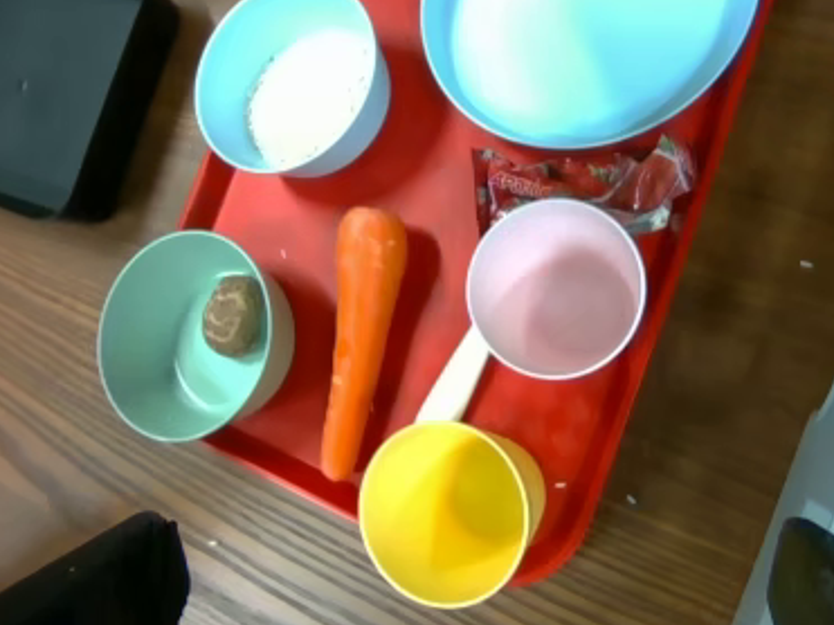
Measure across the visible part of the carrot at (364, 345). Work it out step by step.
Real size ≈ 14.3 cm
Opposite edges: (355, 470), (375, 210)
Size in the image = sqrt((375 - 355)^2 + (470 - 210)^2) = 261 px
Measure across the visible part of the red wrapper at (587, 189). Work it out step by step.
Real size ≈ 10.9 cm
Opposite edges: (477, 196), (690, 183)
Size in the image = sqrt((690 - 477)^2 + (196 - 183)^2) = 213 px
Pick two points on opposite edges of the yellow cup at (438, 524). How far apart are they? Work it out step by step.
Real size ≈ 8.4 cm
Opposite edges: (405, 591), (484, 432)
Size in the image = sqrt((484 - 405)^2 + (591 - 432)^2) = 178 px
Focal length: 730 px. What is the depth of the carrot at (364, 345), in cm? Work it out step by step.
Distance = focal length * real size / size in the image = 730 * 14.3 / 261 = 40.0 cm
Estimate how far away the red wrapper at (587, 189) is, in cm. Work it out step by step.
Distance = focal length * real size / size in the image = 730 * 10.9 / 213 = 37.4 cm
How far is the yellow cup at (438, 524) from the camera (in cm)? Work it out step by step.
Distance = focal length * real size / size in the image = 730 * 8.4 / 178 = 34.4 cm
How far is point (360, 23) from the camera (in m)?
0.414
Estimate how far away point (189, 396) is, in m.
0.445
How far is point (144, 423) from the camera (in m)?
0.412
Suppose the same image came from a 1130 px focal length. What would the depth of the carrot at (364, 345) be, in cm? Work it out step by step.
Distance = focal length * real size / size in the image = 1130 * 14.3 / 261 = 61.9 cm
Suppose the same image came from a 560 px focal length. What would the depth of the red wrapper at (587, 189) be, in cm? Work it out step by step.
Distance = focal length * real size / size in the image = 560 * 10.9 / 213 = 28.7 cm
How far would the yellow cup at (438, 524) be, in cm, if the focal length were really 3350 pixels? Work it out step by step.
Distance = focal length * real size / size in the image = 3350 * 8.4 / 178 = 158.1 cm
